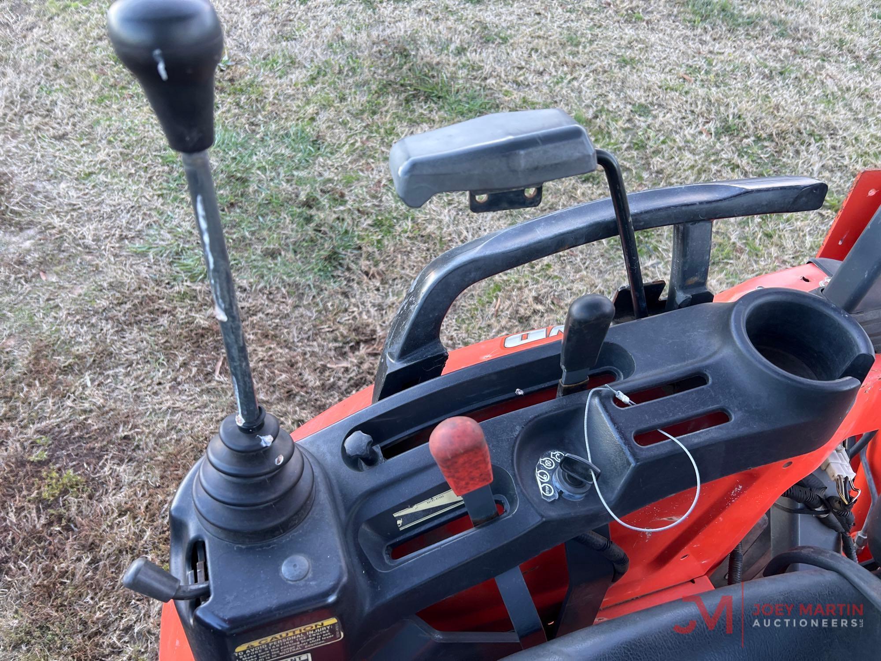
distance from camera to the throttle lever at x=481, y=507 (meters)? Round it. Answer in JSON.
Answer: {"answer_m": 0.79}
What's the camera depth reading for the cup holder at x=805, y=336 (meters)? Round it. Answer in JSON.
Answer: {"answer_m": 0.87}
I'd like the distance from the camera to the black grab handle at x=557, y=236. Use meters. Round it. Answer in JSON.
Answer: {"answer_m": 0.96}
What's the depth to the wire loop on key at x=667, y=435 (meters)? Round it. Answer in JSON.
Answer: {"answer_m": 0.81}
Work out how far pixel x=435, y=155 is from the camera's viewpoint. Use meters. Round it. Answer in JSON.
Answer: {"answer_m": 0.76}
What distance is pixel x=625, y=473 from the camera at (meters)? Round it. Answer in JSON.
Answer: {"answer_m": 0.80}
What depth would a depth sensor at the camera report for pixel x=808, y=517 (meters)? Round it. Answer in JSON.
Answer: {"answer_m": 1.02}
